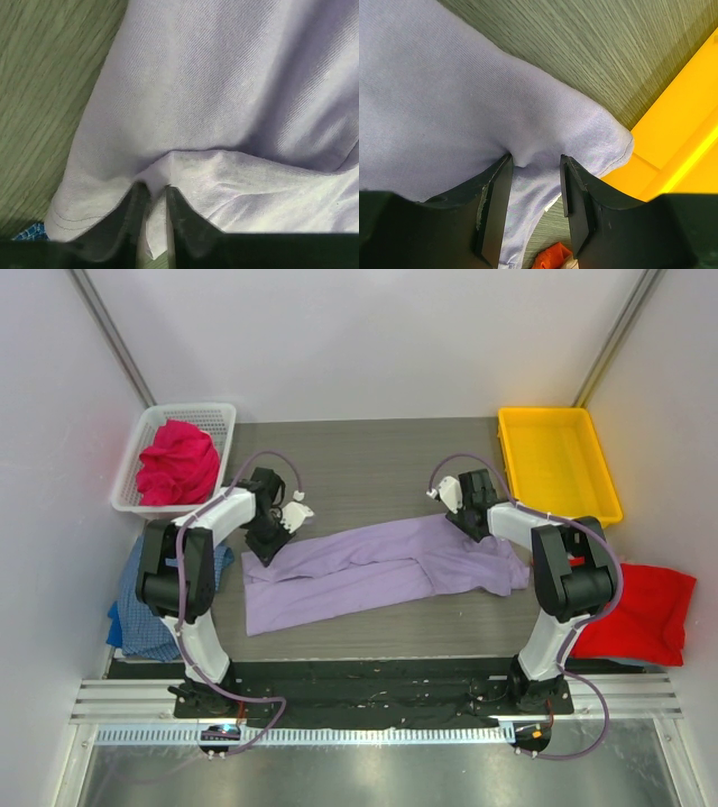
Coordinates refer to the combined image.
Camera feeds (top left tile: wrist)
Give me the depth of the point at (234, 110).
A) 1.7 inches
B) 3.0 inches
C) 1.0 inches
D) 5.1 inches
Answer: D
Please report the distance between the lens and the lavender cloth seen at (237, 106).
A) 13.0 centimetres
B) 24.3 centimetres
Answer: A
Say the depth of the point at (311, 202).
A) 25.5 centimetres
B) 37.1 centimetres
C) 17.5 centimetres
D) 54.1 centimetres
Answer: C
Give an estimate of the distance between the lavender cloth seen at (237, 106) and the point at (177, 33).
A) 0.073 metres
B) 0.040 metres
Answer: B
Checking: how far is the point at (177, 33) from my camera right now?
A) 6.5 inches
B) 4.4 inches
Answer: B
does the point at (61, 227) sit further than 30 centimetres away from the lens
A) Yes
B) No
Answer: B
